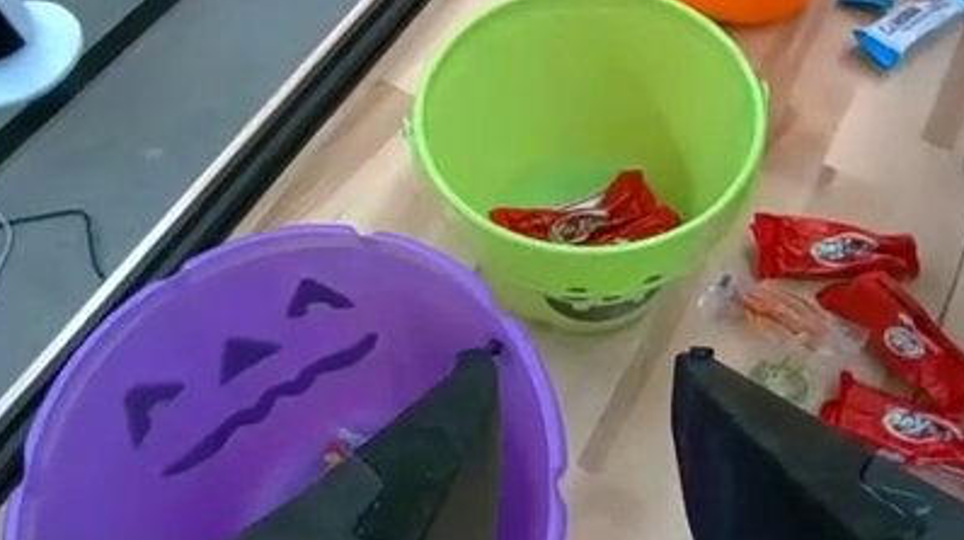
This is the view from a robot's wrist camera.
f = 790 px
To line up with the red-wrapped candy at (907, 432), the gripper must shift right.
To line up with the purple bucket at (342, 303), the gripper must shift left.
To line up with the red wrapper at (868, 301), the gripper must shift right.
The fingertips would come level with the red wrapper at (868, 301) after a forward move of 26.4 cm.
